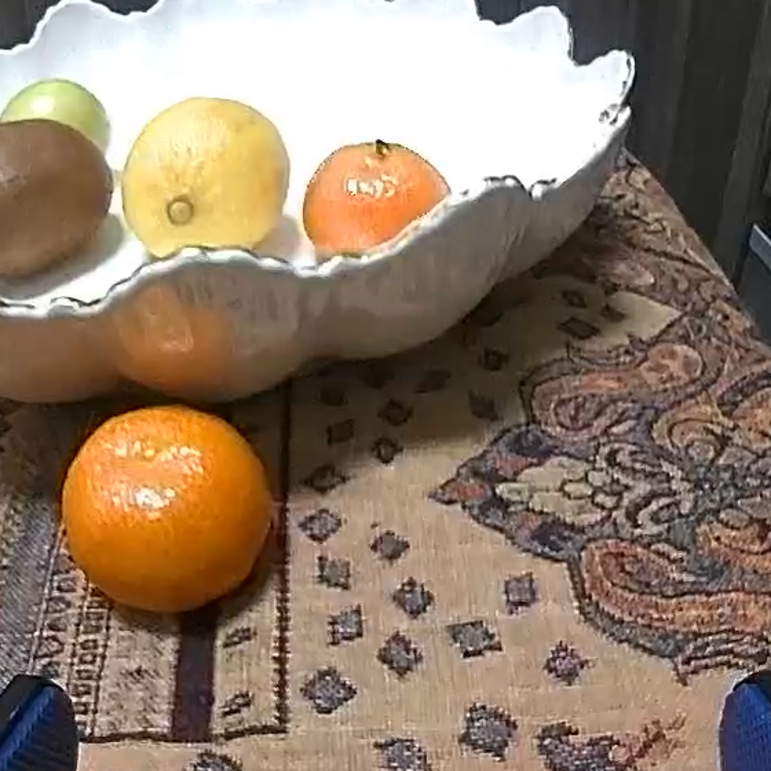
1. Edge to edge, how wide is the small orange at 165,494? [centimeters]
4.4
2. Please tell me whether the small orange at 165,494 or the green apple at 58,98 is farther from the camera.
green apple
